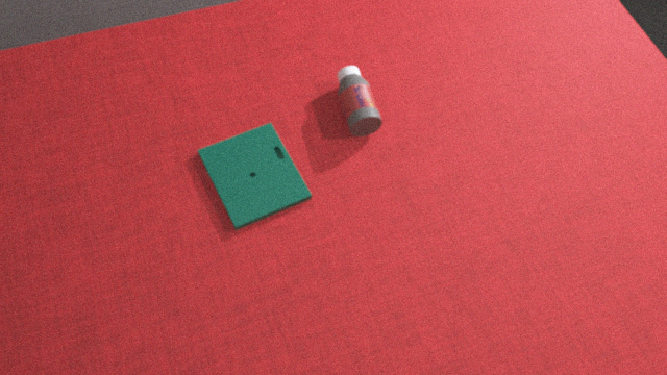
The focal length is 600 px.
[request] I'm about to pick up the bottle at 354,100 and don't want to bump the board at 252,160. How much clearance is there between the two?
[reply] 3.2 in
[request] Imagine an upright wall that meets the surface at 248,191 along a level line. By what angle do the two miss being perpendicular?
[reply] 0 deg
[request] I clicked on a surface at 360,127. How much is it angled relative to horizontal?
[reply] 90 deg
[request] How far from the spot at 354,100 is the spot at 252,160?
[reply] 5.8 in
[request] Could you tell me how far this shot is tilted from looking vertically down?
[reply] 30 deg
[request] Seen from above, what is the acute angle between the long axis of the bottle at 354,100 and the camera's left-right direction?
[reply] 75 deg
